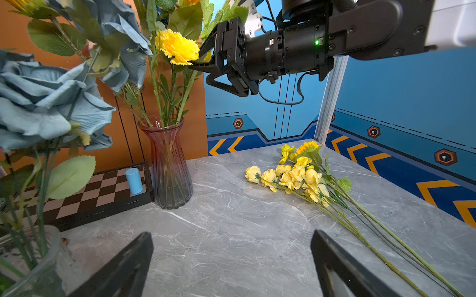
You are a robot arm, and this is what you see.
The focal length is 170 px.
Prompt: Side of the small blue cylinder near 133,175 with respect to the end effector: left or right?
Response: Left

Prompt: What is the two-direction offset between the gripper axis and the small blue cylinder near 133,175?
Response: Left 0.247 m, down 0.160 m

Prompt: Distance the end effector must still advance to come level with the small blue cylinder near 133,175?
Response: 0.274 m

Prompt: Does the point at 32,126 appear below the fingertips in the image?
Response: No

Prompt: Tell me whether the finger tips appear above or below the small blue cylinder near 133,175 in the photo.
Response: Below

